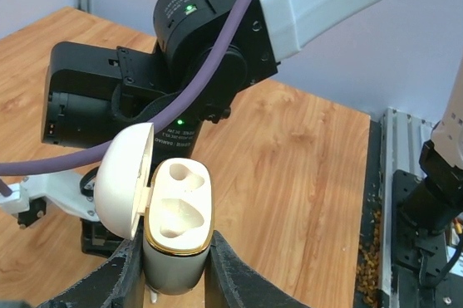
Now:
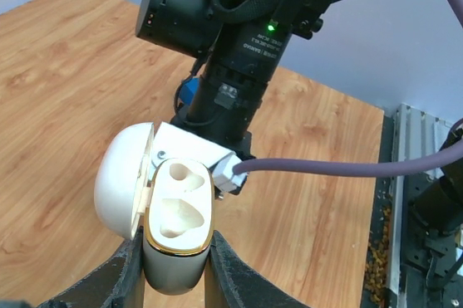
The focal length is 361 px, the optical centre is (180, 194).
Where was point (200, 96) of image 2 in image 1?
moved
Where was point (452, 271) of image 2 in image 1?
[445, 270]
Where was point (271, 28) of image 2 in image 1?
moved
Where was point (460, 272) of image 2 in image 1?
[453, 270]
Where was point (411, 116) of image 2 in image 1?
[398, 120]
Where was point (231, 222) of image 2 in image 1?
[222, 231]
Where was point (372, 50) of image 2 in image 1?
[355, 57]
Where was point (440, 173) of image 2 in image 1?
[425, 175]
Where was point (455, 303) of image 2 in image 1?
[448, 301]
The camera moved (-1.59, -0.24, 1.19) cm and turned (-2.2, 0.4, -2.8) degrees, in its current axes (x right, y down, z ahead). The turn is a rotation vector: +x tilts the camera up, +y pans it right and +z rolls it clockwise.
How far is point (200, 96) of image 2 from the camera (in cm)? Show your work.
Match in image 1: it moved, so can't triangulate
Depth by eye ≈ 30.7 cm
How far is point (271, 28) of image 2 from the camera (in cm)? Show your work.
Match in image 1: it moved, so can't triangulate
Depth by eye ≈ 26.3 cm
